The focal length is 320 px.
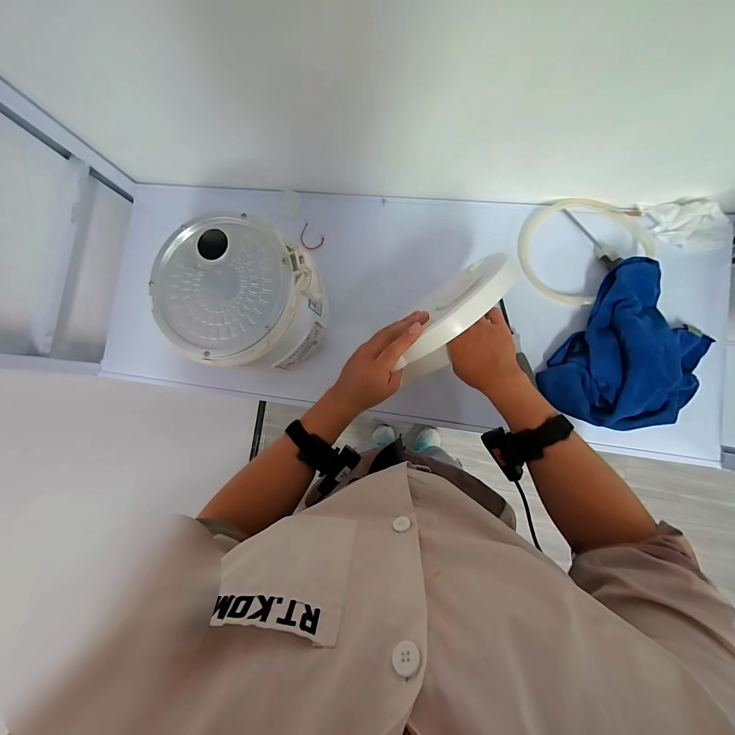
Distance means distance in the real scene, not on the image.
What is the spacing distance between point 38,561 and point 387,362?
76.7 cm

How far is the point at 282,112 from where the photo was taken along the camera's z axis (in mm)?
570

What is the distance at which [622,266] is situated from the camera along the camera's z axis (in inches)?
18.98

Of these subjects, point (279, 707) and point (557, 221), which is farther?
point (557, 221)

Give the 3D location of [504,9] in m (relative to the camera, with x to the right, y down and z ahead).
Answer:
(0.217, -0.568, 0.505)

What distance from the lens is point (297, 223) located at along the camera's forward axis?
0.594 m

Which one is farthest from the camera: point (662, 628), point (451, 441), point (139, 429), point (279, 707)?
point (451, 441)

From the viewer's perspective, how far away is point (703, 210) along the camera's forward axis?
1.602ft

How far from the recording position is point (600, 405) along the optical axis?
48.5 cm

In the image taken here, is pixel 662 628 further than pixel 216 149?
No

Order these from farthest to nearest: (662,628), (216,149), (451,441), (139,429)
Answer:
1. (451,441)
2. (139,429)
3. (216,149)
4. (662,628)

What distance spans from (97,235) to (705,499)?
2155mm

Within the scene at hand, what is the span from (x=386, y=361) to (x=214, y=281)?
9.58 inches

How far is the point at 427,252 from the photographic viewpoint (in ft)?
1.871

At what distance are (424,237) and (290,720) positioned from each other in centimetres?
59.8

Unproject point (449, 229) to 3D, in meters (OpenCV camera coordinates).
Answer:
(0.145, -0.245, 0.567)

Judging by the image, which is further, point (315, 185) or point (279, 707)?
point (315, 185)

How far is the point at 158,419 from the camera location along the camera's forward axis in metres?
0.904

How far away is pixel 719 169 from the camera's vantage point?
494 millimetres

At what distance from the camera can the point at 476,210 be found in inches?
22.44

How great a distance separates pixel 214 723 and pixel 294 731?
0.042m

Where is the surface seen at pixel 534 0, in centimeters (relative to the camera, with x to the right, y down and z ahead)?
(25.9, -56.9, 49.4)

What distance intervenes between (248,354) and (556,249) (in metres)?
0.535
